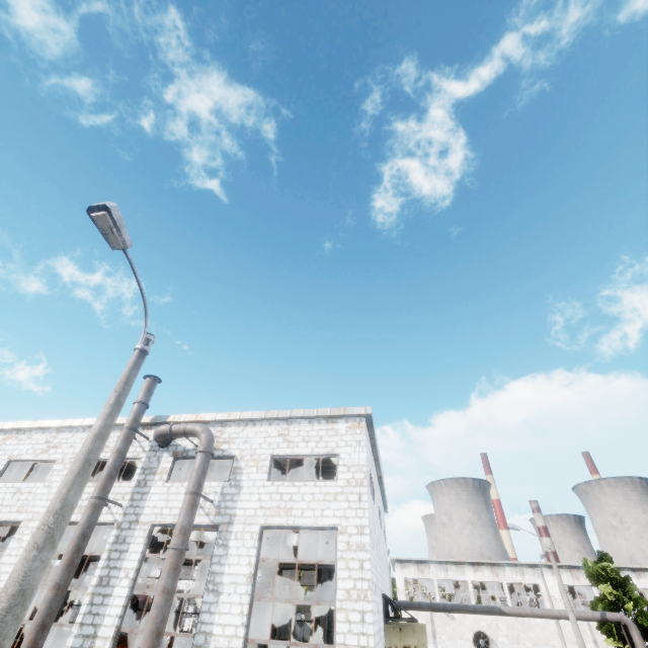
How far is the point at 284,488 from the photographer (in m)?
12.6

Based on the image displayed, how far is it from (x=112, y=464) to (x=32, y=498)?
4705 mm

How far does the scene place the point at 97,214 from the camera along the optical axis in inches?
234

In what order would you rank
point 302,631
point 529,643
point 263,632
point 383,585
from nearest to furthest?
point 383,585, point 263,632, point 529,643, point 302,631

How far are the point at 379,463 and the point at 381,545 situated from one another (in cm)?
440

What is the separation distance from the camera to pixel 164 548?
27828mm

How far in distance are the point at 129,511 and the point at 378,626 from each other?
10440mm

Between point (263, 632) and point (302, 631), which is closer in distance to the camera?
point (263, 632)

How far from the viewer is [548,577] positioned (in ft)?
129

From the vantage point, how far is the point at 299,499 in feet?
40.3

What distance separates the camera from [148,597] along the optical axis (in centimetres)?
4062

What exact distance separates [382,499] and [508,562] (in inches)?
1180

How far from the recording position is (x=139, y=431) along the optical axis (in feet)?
48.2

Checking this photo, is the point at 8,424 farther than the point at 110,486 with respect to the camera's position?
Yes

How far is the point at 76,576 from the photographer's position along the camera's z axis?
28.5 metres

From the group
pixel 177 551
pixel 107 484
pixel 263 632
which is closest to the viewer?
pixel 177 551

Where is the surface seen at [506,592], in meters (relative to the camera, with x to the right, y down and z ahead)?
(22.12, 32.54, 39.22)

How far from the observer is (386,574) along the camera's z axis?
68.3ft

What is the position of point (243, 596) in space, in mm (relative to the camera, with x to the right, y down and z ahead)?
(-2649, 8981, 10664)

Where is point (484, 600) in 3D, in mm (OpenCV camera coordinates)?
(28573, 49305, 57688)

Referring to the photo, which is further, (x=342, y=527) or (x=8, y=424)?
(x=8, y=424)

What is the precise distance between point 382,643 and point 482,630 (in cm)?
3690

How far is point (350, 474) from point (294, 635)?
207 feet
